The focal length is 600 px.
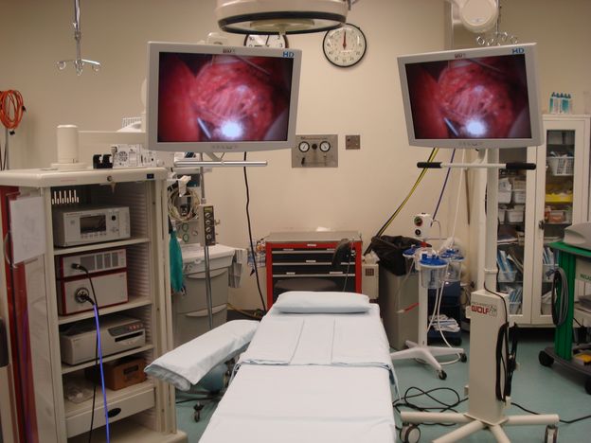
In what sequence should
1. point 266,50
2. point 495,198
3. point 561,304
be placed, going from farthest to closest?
point 561,304 → point 495,198 → point 266,50

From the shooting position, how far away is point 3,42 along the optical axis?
455cm

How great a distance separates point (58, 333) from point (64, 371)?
0.61 ft

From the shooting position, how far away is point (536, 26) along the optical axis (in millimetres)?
4448

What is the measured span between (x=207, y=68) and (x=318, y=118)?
244 centimetres

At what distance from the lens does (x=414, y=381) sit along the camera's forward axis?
3.61 metres

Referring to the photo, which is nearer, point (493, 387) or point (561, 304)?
point (493, 387)

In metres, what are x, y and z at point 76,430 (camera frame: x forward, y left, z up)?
(2.52, 0.92, -0.88)

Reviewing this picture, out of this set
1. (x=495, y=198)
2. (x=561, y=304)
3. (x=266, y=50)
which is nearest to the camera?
(x=266, y=50)

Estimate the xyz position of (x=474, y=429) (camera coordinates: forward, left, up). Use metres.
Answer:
(2.73, -0.82, -0.95)

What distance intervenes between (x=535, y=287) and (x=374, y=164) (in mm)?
1482

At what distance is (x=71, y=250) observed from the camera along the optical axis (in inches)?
96.3

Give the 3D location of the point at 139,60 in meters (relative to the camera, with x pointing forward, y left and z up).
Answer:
(4.65, 1.21, 1.25)

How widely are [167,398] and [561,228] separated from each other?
3025mm

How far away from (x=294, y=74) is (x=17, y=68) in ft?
10.2

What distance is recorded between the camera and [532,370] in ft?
12.4

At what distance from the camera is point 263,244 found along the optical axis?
441 centimetres

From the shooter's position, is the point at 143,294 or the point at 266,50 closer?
the point at 266,50

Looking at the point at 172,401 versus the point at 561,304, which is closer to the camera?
the point at 172,401

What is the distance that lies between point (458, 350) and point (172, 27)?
3161 mm

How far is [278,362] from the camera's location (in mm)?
2250

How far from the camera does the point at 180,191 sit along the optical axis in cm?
349

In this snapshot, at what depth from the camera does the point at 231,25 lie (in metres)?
1.81
